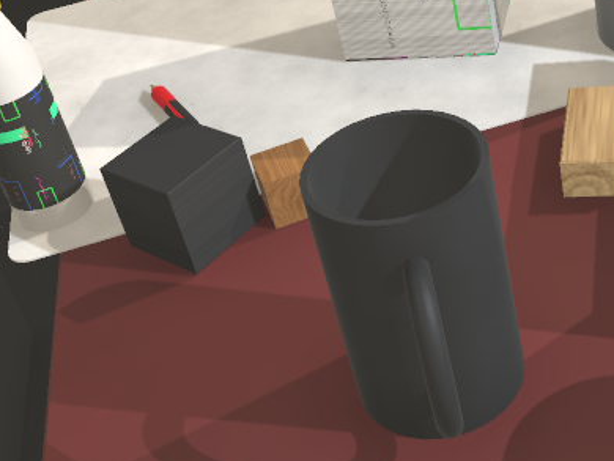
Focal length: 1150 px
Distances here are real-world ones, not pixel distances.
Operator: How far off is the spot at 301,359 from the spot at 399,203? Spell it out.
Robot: eighty-nine millimetres
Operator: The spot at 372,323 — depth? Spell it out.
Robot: four hundred thirty-two millimetres
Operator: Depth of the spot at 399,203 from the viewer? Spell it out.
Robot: four hundred seventy-six millimetres
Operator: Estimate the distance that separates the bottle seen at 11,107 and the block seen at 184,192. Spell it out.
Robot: one hundred six millimetres
